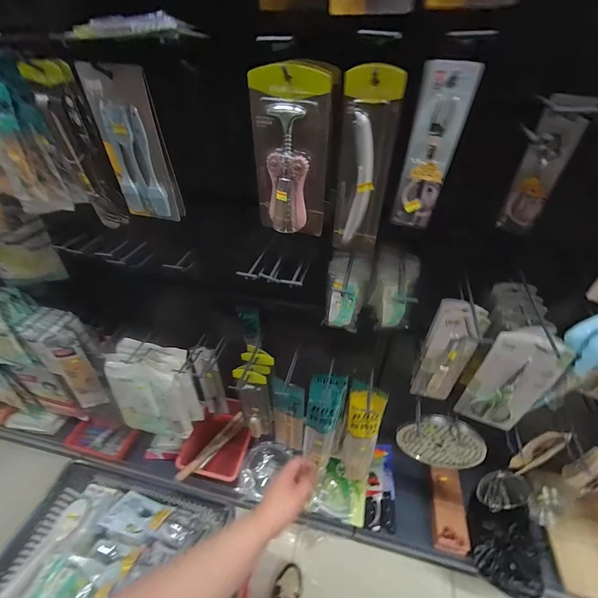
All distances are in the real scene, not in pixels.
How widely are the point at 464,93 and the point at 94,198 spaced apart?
1.975 feet

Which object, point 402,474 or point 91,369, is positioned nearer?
point 91,369

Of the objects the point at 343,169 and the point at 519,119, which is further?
the point at 519,119

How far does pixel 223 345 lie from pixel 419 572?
114.2 cm

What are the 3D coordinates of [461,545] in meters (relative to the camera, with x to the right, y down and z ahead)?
(0.553, 0.839, 1.074)

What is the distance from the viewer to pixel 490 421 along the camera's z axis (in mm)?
705

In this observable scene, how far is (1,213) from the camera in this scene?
682 mm

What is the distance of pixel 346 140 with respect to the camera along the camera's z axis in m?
0.42

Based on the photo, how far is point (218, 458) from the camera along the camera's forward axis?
1332 mm

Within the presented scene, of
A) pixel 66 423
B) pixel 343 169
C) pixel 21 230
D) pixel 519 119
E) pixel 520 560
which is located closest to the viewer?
pixel 343 169

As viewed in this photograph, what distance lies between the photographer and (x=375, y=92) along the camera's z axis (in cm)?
37.6

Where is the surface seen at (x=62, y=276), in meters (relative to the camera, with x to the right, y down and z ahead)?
(-0.751, -0.071, 1.001)

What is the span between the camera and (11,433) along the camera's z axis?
138.8 cm

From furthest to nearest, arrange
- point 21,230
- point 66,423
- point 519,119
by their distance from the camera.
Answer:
1. point 66,423
2. point 21,230
3. point 519,119

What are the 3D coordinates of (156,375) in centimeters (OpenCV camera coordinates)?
(-39.6, 21.3, 87.6)

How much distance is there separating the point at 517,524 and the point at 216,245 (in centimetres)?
142.5

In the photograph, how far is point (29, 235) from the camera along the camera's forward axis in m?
0.79

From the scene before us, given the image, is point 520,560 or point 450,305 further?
point 520,560

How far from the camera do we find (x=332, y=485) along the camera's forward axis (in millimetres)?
1194

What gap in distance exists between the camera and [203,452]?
1255 mm

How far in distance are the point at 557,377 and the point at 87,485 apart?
1.10m

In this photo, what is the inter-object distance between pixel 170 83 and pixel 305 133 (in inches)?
17.67

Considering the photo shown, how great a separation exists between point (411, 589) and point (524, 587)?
0.39 m
